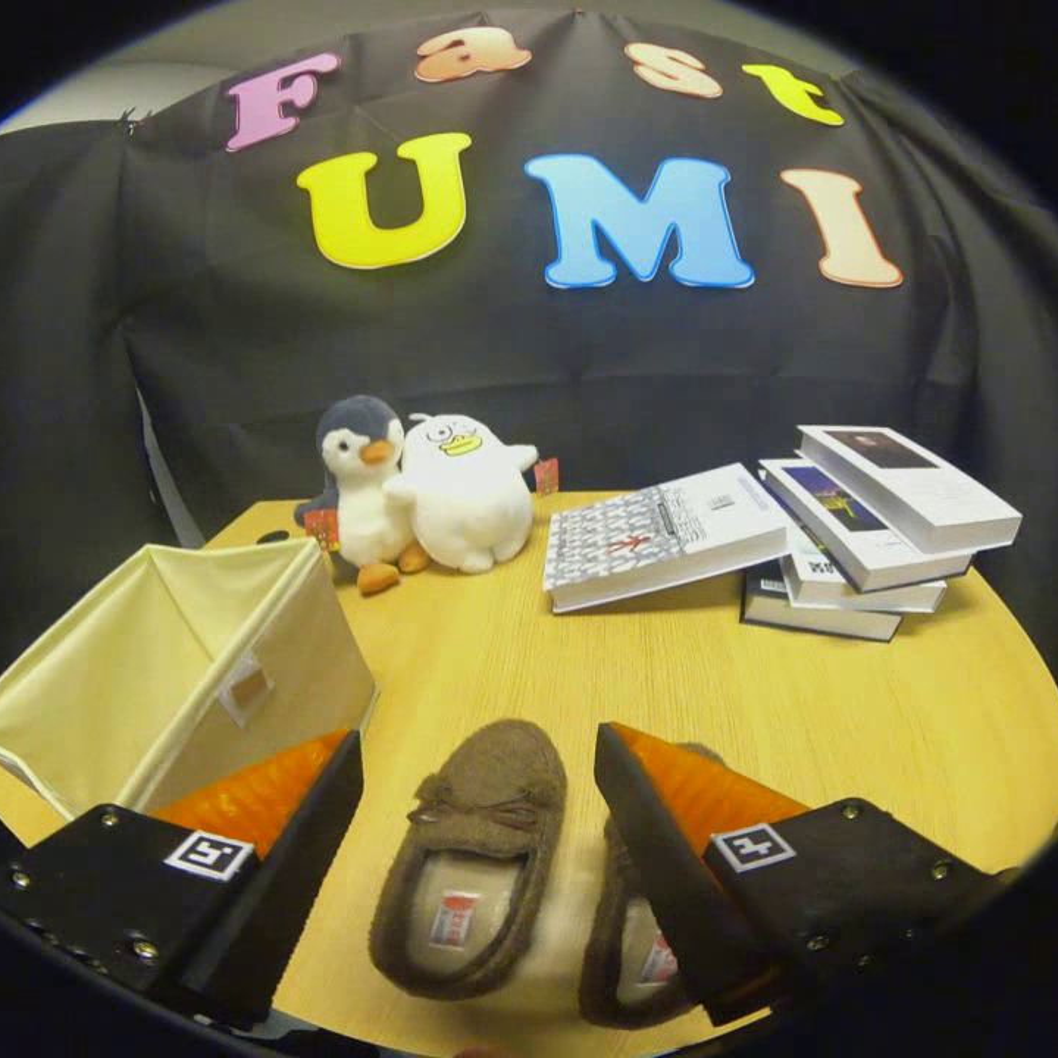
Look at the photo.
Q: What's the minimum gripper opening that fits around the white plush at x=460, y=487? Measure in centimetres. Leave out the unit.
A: 16.2
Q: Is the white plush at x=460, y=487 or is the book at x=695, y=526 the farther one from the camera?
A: white plush
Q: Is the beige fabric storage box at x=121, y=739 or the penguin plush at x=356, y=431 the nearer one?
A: beige fabric storage box
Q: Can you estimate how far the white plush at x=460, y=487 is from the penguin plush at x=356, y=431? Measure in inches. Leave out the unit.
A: 5.2
